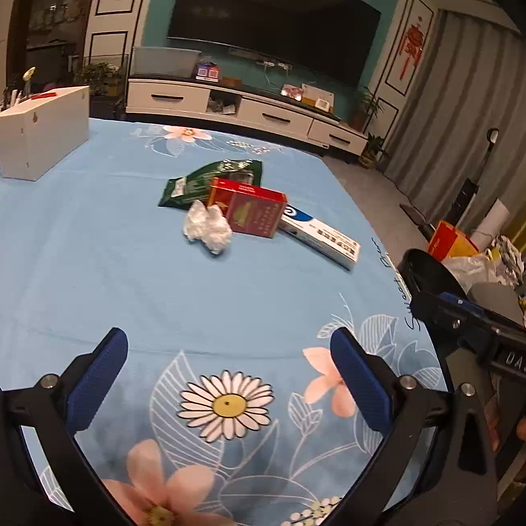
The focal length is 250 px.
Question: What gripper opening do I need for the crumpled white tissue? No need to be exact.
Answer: 6 centimeters

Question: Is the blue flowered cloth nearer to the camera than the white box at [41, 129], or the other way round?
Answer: the blue flowered cloth

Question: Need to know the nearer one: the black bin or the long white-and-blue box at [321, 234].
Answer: the long white-and-blue box

